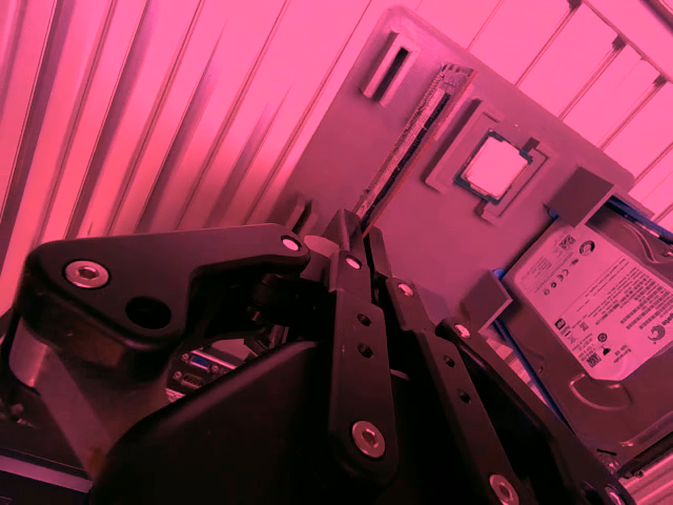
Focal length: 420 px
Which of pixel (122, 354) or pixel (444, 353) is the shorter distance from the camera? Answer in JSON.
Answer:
{"answer": "pixel (122, 354)"}
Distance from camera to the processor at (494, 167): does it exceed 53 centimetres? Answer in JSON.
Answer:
{"answer": false}
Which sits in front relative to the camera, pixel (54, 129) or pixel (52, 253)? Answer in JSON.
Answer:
{"answer": "pixel (52, 253)"}
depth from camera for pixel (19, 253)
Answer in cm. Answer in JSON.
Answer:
{"answer_cm": 29.4}
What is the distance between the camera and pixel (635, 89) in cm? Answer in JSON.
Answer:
{"answer_cm": 25.8}
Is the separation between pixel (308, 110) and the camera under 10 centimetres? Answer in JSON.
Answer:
{"answer": false}
